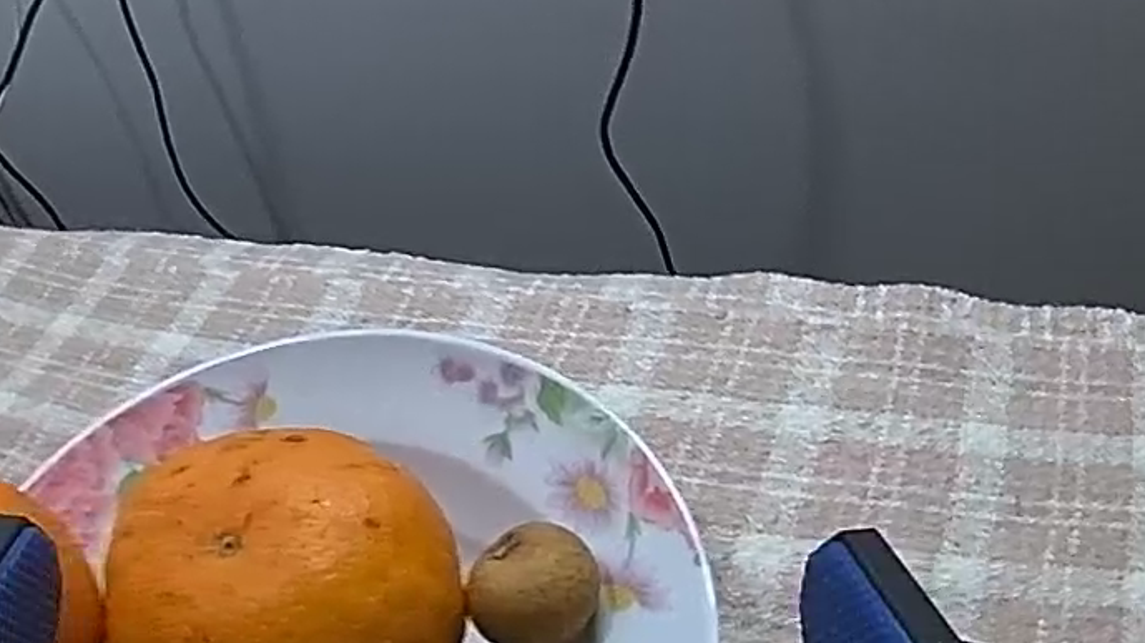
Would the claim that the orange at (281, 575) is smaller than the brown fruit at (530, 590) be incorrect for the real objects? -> yes
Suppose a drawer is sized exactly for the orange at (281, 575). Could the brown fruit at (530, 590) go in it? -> yes
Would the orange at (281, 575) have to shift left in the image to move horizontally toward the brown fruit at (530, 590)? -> no
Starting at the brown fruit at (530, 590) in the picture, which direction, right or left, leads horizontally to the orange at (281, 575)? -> left
